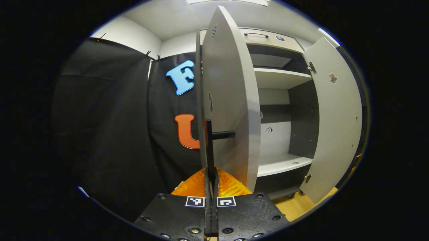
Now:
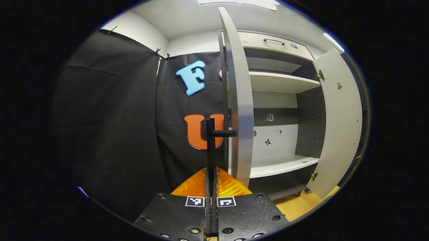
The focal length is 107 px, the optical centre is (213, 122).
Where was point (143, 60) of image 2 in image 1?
[134, 64]
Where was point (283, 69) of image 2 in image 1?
[273, 64]
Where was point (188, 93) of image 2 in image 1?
[178, 93]
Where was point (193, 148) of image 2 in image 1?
[185, 148]
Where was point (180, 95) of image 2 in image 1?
[170, 95]
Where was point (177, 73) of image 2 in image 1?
[167, 74]
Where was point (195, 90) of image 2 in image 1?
[184, 90]
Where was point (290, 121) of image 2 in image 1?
[282, 118]
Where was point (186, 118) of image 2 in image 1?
[176, 118]
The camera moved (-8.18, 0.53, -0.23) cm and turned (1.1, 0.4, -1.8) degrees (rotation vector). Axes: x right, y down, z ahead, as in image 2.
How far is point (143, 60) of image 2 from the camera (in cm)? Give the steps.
In image 1: (134, 64)
Lens distortion: too large to triangulate
Estimated depth ~ 56.7 cm
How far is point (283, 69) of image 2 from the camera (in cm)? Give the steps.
In image 1: (273, 64)
Lens distortion: too large to triangulate
Estimated depth ~ 50.0 cm
